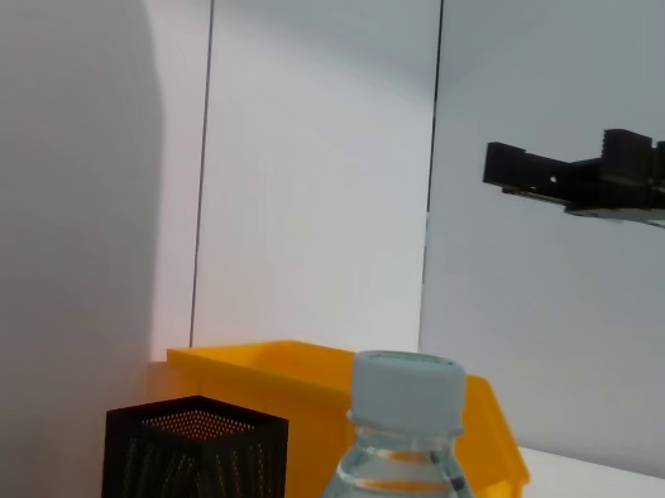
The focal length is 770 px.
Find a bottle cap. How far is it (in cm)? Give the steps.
Location: (405, 391)
Edge pixels: (351, 388), (464, 396)
Span in pixels = √((464 - 351)² + (396 - 388)²) = 113 px
Physical span ≈ 3.1 cm
Depth = focal length · physical span / span in pixels = 770 · 3.1 / 113 = 21.1 cm
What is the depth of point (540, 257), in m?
0.835
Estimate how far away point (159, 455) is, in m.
0.385
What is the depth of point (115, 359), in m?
0.546
